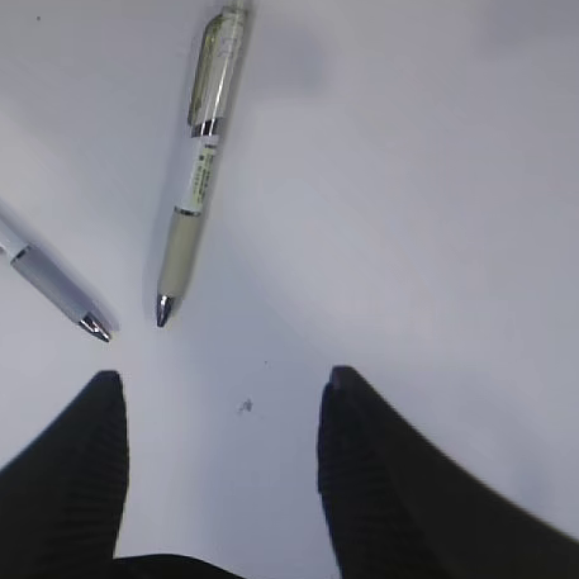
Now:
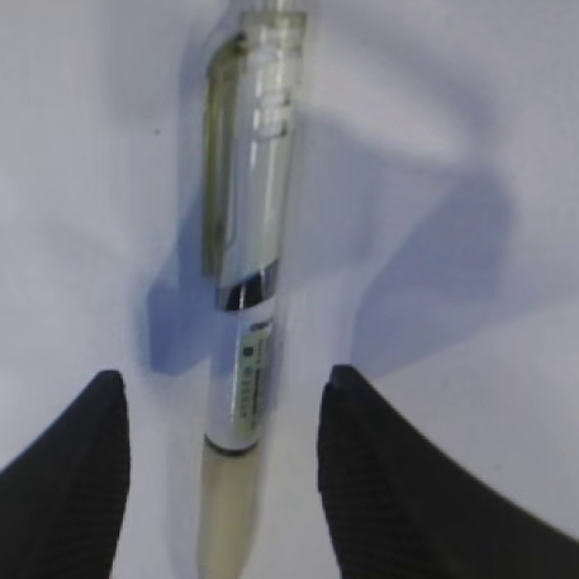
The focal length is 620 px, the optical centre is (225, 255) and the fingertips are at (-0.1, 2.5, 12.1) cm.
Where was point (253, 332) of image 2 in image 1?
[205, 148]
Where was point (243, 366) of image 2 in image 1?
[198, 165]
